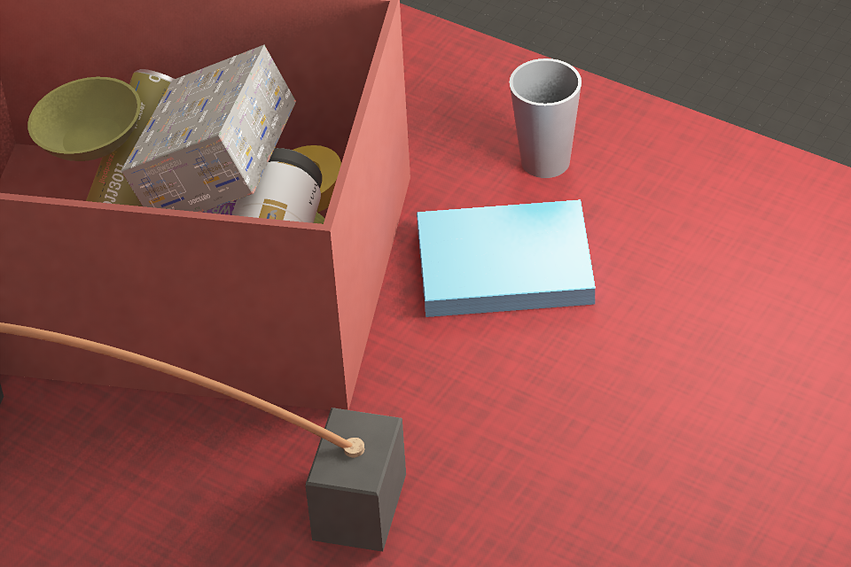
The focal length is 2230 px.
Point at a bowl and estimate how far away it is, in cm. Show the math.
Location: (85, 118)
Edges: (28, 119), (137, 119)
Span in the image = 137 − 28 = 109 px
Actual span ≈ 9.6 cm
Depth = focal length × actual span / span in the image = 2230 × 9.6 / 109 = 196.4 cm
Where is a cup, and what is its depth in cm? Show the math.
Location: (545, 114)
Edges: (545, 58), (545, 177)
Span in the image = 177 − 58 = 119 px
Actual span ≈ 11.4 cm
Depth = focal length × actual span / span in the image = 2230 × 11.4 / 119 = 213.6 cm
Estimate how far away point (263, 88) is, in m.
1.922
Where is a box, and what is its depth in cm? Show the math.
Location: (504, 258)
Edges: (421, 264), (589, 251)
Span in the image = √((589 − 421)² + (264 − 251)²) = 169 px
Actual span ≈ 15.3 cm
Depth = focal length × actual span / span in the image = 2230 × 15.3 / 169 = 201.9 cm
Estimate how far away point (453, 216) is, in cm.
206.6
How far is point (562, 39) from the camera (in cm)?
345.3
